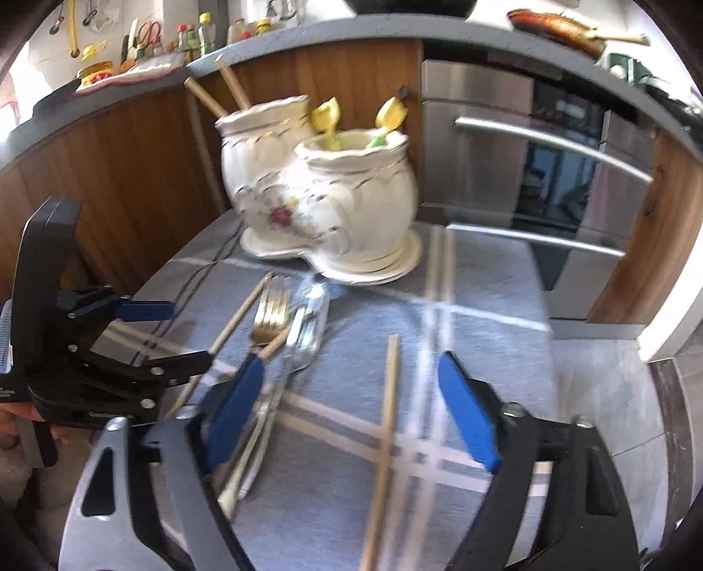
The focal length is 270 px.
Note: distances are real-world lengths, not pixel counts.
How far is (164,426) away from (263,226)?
19.5 cm

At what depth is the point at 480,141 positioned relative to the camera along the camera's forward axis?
15.42 inches

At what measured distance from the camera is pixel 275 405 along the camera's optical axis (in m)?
0.16

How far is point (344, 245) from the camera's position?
19.0 cm

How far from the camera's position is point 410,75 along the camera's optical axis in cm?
34.0

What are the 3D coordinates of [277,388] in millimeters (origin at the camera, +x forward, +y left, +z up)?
(168, 47, -68)

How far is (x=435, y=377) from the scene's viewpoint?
16.5cm

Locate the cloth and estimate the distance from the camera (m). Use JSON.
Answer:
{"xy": [505, 366], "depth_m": 0.160}

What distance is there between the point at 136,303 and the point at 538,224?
0.67m

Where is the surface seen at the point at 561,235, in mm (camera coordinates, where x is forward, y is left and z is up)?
(464, -481, 119)

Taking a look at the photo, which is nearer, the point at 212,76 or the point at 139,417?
the point at 139,417

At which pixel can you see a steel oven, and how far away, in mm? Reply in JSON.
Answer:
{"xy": [527, 167], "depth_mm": 396}

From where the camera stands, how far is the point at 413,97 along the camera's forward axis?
0.37m

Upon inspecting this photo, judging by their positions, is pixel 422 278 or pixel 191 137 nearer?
pixel 422 278

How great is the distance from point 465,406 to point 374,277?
134mm

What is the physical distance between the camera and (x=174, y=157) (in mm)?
419

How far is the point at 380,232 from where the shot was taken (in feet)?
0.61

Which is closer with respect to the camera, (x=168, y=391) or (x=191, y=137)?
(x=168, y=391)

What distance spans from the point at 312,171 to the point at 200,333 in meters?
0.16
